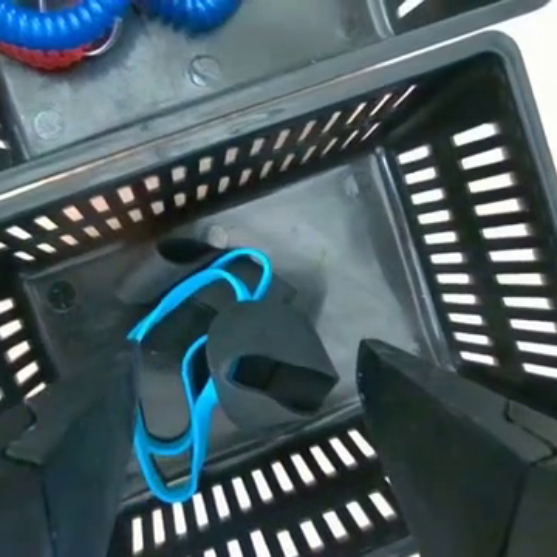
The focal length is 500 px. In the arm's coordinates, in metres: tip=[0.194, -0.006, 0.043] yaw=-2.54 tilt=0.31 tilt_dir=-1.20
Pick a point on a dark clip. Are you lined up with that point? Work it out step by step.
Dark clip: pixel (266, 364)
Spot straight below the gripper: (238, 335)
Gap right in the picture ~ 0.010 m
Gap up in the picture ~ -0.009 m
Picture right, in the arm's axes = (cos(yaw), sin(yaw)) = (cos(-2.54), sin(-2.54)) = (-0.824, -0.566)
Picture up, in the arm's axes = (-sin(yaw), cos(yaw)) = (0.566, -0.824)
Move = gap right * picture right + gap up * picture up = 0.010 * (-0.824, -0.566) + (-0.009) * (0.566, -0.824) = (-0.013, 0.002) m
Goal = tip + move = (0.194, -0.006) + (-0.013, 0.002) = (0.181, -0.004) m
Distance to move = sqrt((-0.013)**2 + 0.002**2) = 0.013 m
Lined up (within 0.02 m)? 0.013 < 0.02, so yes
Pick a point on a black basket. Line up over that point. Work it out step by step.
Black basket: pixel (520, 294)
Spot straight below the gripper: (238, 335)
Gap right in the picture ~ 0.078 m
Gap up in the picture ~ 0.012 m
Picture right, in the arm's axes = (cos(yaw), sin(yaw)) = (cos(-2.54), sin(-2.54)) = (-0.824, -0.566)
Picture up, in the arm's axes = (-sin(yaw), cos(yaw)) = (0.566, -0.824)
Move = gap right * picture right + gap up * picture up = 0.078 * (-0.824, -0.566) + 0.012 * (0.566, -0.824) = (-0.057, -0.054) m
Goal = tip + move = (0.194, -0.006) + (-0.057, -0.054) = (0.137, -0.060) m
Distance to move = sqrt((-0.057)**2 + (-0.054)**2) = 0.079 m
Lined up already (within 0.02 m)? 0.079 >= 0.02, so no
